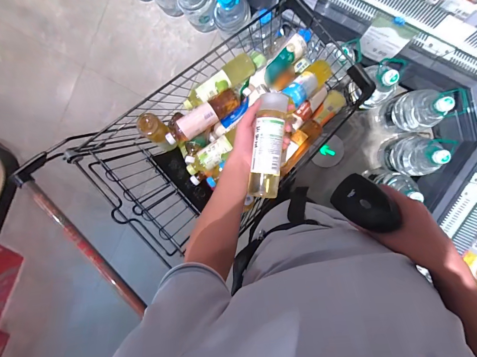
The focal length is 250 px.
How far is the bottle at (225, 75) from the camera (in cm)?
71.2
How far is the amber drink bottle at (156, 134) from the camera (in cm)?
72.5
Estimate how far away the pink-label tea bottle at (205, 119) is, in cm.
69.5
